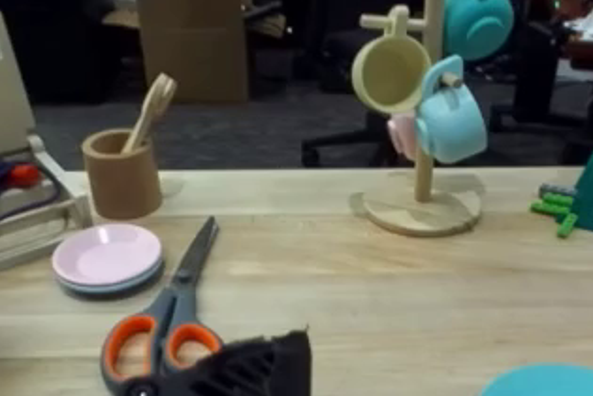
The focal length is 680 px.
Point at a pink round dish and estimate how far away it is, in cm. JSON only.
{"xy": [110, 253], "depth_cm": 52.7}
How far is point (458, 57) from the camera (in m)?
0.497
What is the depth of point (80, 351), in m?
0.451
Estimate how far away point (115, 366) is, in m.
0.433
